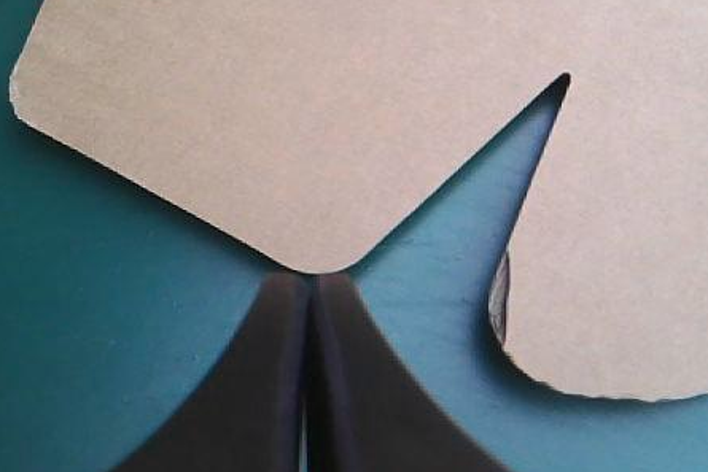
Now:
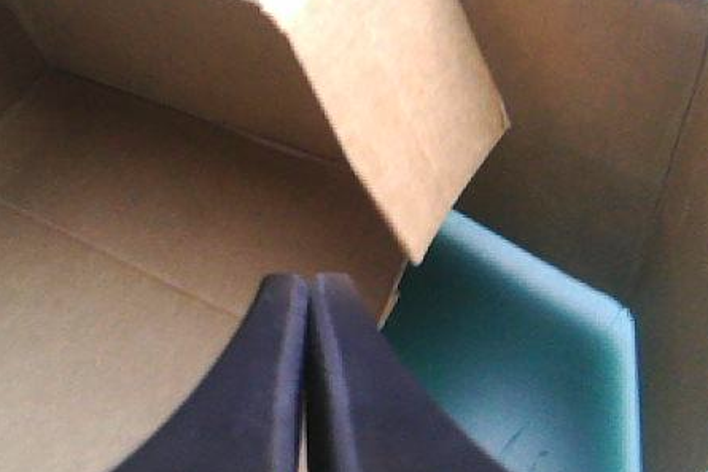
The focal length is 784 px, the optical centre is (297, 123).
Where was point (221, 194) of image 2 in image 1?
out of view
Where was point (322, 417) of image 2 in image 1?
on the gripper
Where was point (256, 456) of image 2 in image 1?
on the gripper
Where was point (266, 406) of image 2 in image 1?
on the gripper
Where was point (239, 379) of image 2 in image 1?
on the gripper
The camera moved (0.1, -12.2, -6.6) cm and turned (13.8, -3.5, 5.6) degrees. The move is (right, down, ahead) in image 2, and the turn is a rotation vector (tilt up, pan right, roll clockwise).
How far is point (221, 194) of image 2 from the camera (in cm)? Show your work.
Same point in image 1: out of view, so can't triangulate
Estimated depth: about 43.2 cm
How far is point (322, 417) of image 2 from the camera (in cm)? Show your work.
Same point in image 1: it moves with the camera, so can't triangulate
Estimated depth: about 9.1 cm
